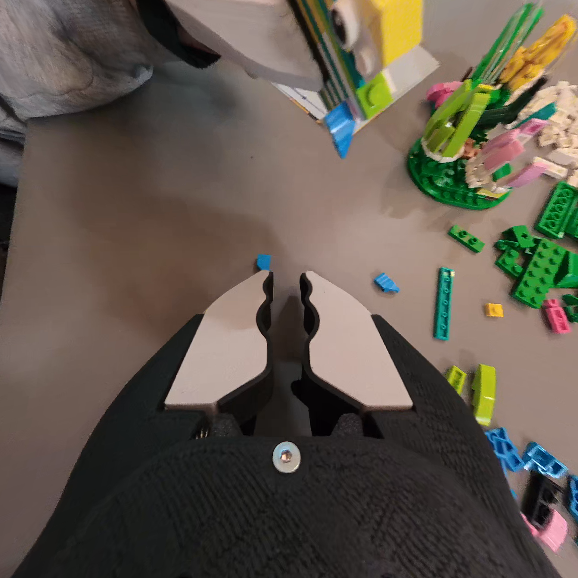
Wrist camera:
Distance between the spot at x=416, y=330 and the spot at x=468, y=292 please
In centimeters, please. 4.7
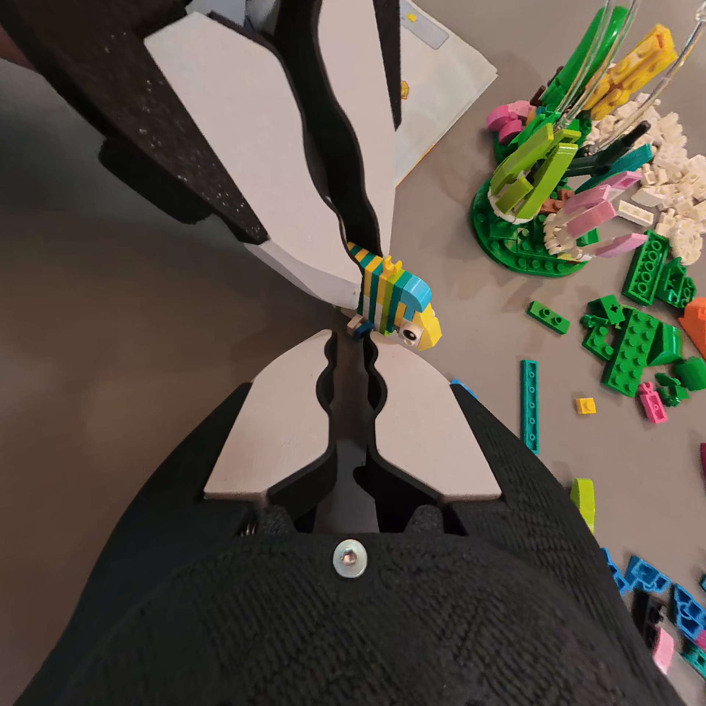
Distance between the spot at x=653, y=609 and the spot at x=360, y=377 please
In centimeters, please. 18.0
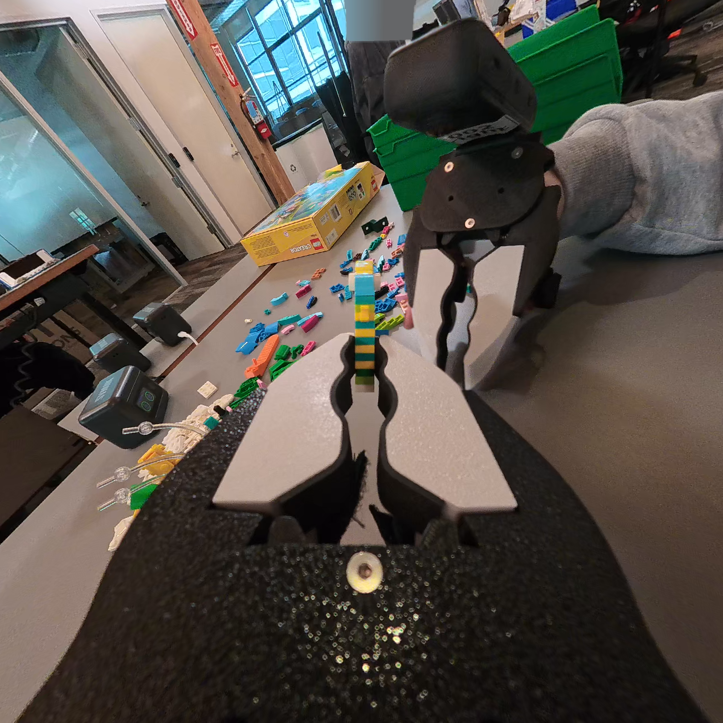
Distance between the spot at x=691, y=494 and the spot at x=667, y=85 please
In centimeters, please. 362.3
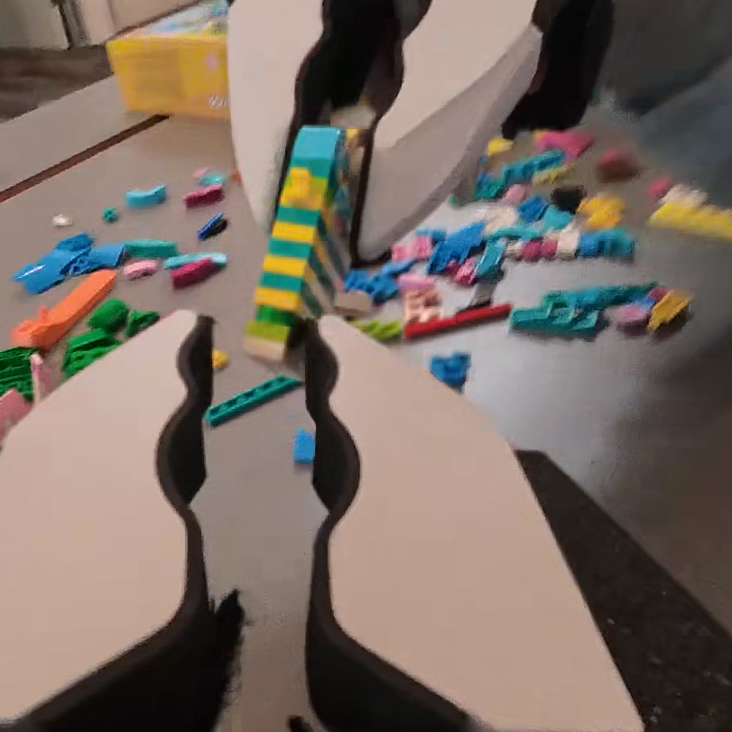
Distance between the spot at x=487, y=521 and the spot at x=32, y=227 please
In centimeters, please. 44.4
